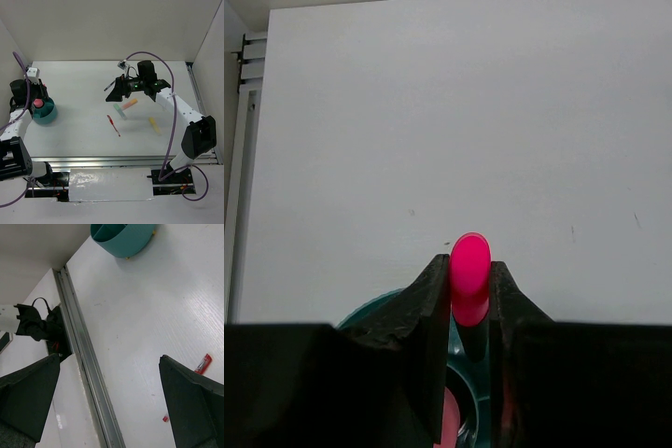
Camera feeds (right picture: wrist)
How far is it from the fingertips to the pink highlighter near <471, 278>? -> 0.019 metres
